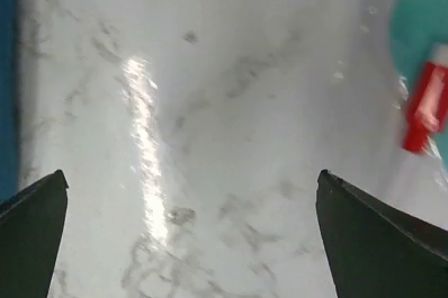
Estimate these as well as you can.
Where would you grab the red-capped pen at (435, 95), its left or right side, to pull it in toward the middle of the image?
left
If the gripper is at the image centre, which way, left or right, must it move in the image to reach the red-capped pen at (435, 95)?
right
